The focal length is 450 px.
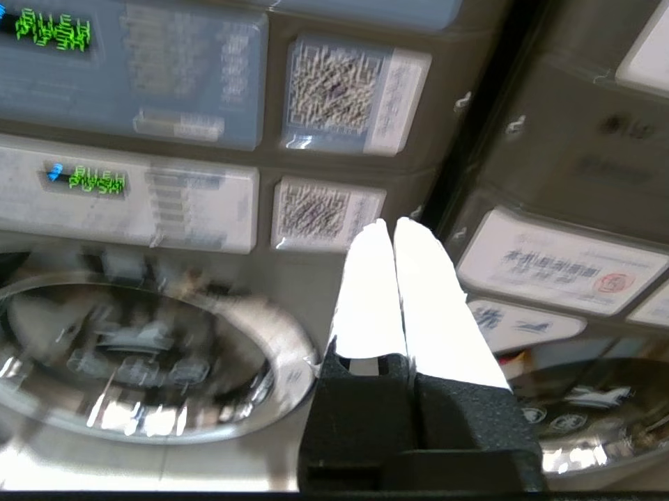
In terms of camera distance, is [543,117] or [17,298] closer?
[543,117]

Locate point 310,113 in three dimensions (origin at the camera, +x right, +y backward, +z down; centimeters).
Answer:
(-1.9, -36.9, -11.0)

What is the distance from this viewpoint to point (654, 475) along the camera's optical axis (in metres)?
1.009

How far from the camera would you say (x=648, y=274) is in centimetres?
45.8

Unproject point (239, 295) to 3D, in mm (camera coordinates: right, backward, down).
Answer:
(-116, -565, 55)

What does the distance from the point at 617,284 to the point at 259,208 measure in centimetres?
38.4

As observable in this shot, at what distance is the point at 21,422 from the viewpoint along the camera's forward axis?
2.870 feet

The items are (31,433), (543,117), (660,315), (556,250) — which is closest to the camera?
(543,117)

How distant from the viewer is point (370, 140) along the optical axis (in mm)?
391

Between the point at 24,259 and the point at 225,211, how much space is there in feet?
0.829

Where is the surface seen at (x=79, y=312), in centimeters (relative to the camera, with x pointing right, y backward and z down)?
(-33.2, -60.9, 8.1)

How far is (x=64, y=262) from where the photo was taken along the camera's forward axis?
52.2cm

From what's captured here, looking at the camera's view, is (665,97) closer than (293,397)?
Yes

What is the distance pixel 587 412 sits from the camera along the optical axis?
29.31 inches

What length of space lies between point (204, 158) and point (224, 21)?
0.122 metres

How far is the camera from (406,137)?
15.38 inches

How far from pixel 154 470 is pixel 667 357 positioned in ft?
3.466

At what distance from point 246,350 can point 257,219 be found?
28.4cm

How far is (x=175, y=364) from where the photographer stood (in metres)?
0.709

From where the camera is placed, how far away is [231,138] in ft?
1.255

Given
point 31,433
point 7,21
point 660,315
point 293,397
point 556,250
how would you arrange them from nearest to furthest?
point 7,21, point 556,250, point 660,315, point 293,397, point 31,433

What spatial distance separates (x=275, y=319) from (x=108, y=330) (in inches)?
9.41
